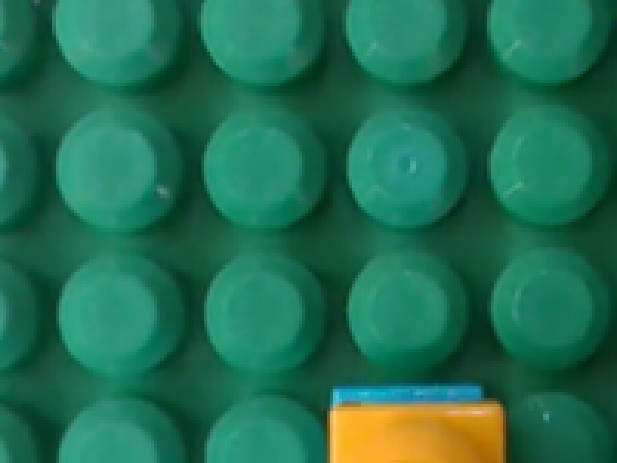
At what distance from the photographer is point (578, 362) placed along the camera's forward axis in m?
0.297

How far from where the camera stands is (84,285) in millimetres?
308

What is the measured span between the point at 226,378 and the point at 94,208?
4.7cm

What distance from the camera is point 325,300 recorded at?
1.012ft

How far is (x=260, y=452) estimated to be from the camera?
0.300 m

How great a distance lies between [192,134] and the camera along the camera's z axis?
0.315 metres

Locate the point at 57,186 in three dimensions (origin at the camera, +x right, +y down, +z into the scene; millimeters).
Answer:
(-55, -10, 317)

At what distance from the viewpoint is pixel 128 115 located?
311 millimetres

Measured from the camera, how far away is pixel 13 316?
308 mm

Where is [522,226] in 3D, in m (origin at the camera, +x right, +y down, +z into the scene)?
(0.047, -0.001, 0.306)

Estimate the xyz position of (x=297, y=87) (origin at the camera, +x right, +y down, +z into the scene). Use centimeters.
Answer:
(-0.2, -3.2, 31.4)

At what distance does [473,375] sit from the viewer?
0.304 m

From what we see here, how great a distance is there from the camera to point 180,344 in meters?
0.312
